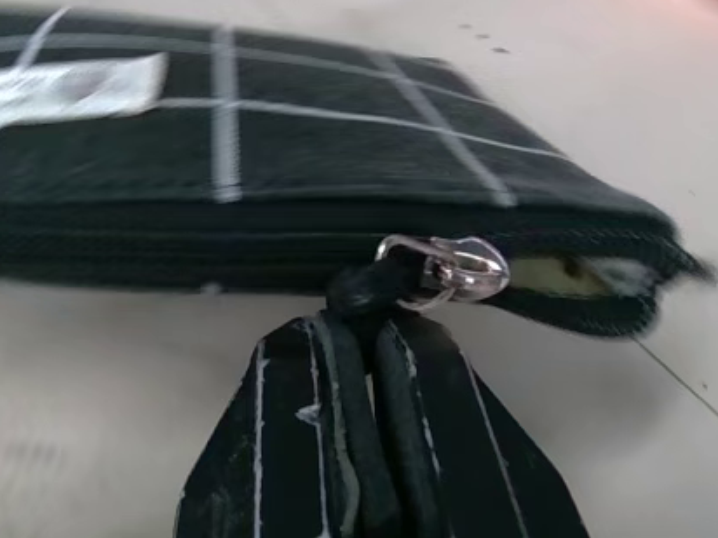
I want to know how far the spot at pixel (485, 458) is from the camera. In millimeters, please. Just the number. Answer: 66
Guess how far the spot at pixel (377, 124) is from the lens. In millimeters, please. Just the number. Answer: 113
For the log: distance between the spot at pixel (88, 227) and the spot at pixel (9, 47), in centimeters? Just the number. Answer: 7.6
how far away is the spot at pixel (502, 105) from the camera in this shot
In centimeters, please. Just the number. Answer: 20.3
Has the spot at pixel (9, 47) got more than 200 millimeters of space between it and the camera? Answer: No.
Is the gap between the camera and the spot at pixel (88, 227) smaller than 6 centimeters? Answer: No.
